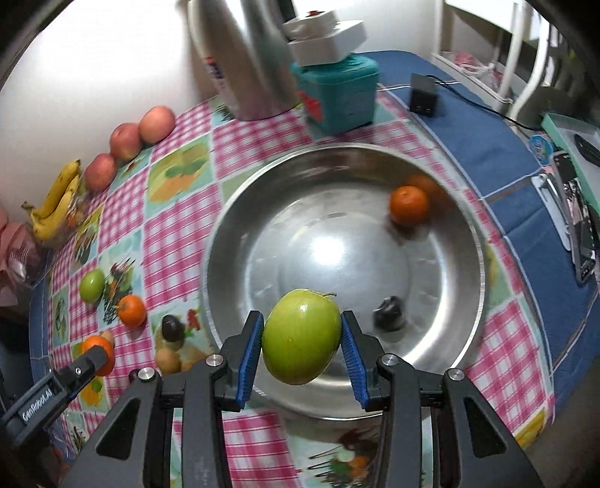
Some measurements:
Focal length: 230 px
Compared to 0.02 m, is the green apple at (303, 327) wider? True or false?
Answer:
True.
